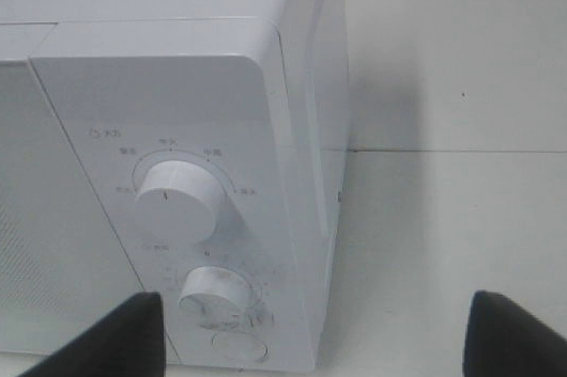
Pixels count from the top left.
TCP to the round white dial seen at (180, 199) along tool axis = 11.4 cm
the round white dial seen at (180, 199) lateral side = left
